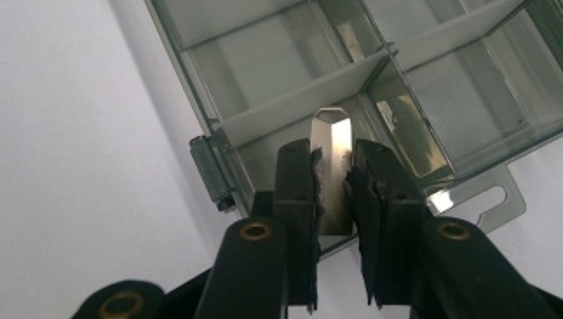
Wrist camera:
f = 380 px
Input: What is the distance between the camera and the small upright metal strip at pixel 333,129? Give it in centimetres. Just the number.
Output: 9.4
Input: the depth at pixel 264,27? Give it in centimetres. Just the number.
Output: 16.4
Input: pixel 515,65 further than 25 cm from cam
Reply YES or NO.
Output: NO
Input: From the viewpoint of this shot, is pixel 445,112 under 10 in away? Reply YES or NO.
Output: YES
